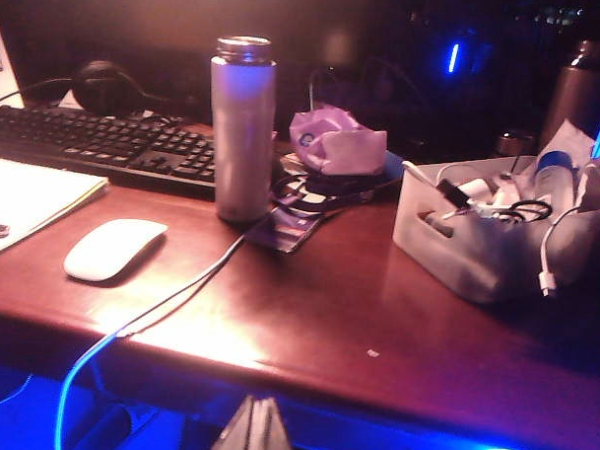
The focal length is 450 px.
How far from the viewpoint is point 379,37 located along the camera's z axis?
3.294 ft

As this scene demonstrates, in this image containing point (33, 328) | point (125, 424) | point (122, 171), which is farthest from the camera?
point (125, 424)

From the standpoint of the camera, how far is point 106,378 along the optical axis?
1.185ft

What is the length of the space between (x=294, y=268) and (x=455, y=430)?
21.0cm

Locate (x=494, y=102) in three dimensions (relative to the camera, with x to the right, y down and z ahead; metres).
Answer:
(0.437, -0.276, 1.009)

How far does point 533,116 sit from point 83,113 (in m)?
0.915

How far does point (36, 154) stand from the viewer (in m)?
0.626

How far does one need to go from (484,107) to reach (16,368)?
0.996 meters

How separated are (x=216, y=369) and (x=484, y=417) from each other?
0.628ft

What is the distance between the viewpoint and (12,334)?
369 millimetres

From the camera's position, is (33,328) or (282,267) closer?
(33,328)

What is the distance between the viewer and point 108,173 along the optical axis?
607mm

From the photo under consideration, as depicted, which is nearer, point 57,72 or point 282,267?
point 282,267

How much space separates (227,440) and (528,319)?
1.289ft

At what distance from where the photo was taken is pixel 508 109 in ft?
3.307

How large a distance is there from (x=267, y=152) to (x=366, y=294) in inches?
7.83

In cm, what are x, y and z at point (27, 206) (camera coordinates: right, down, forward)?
(-30.6, -2.0, 50.7)

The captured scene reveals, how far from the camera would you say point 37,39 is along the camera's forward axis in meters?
0.880

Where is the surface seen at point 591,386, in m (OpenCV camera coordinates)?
(0.221, 0.122, 0.337)

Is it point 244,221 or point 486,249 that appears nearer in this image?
point 486,249

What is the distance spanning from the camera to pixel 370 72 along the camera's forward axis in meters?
1.031

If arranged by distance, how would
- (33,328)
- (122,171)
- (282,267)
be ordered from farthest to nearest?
(122,171)
(282,267)
(33,328)

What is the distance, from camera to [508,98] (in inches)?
39.32
